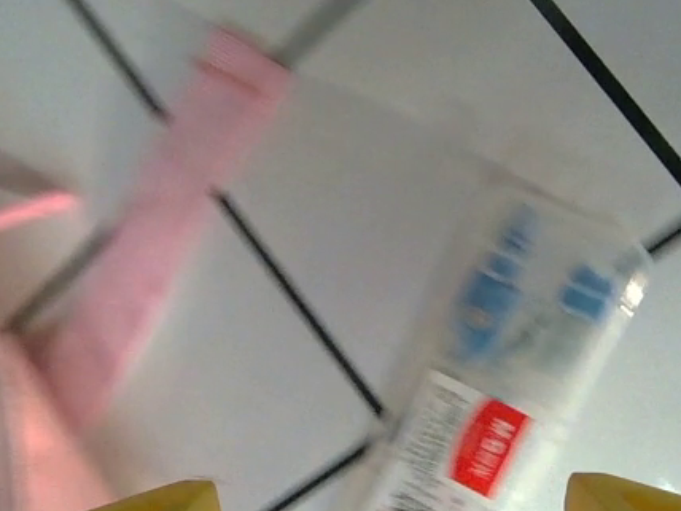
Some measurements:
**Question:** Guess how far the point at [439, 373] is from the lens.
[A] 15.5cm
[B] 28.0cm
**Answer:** A

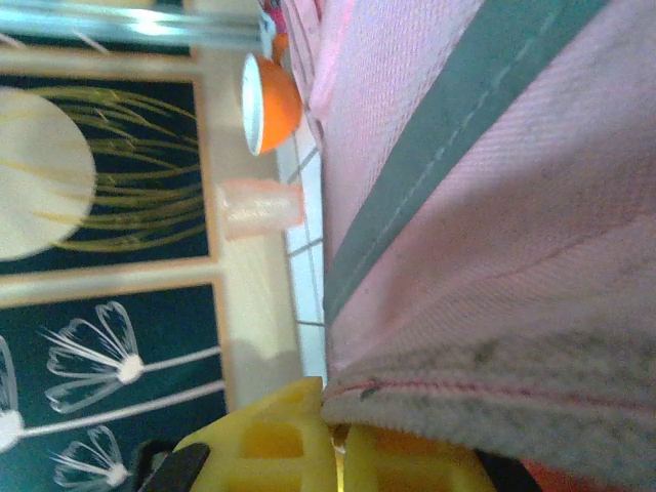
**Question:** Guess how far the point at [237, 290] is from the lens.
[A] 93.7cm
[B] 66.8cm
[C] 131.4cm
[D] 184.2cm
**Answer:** B

